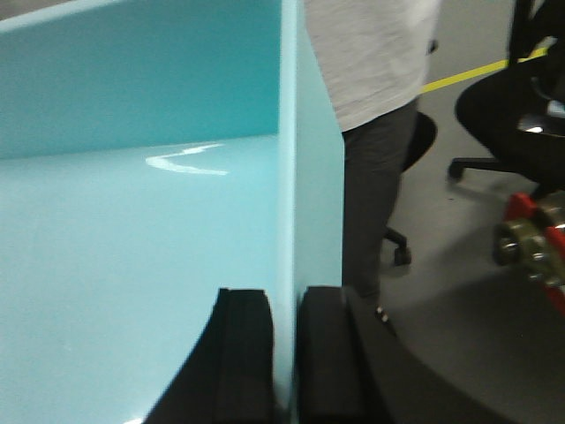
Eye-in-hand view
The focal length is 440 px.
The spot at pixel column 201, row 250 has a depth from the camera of 24.2 cm.
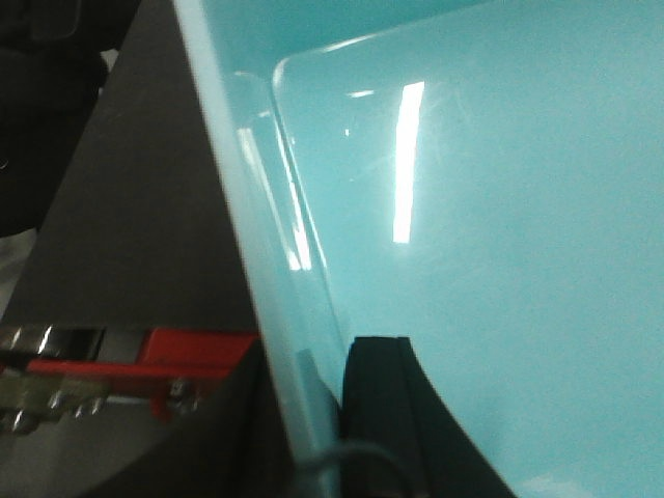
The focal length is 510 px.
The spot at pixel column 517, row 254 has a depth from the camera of 18.7 cm.
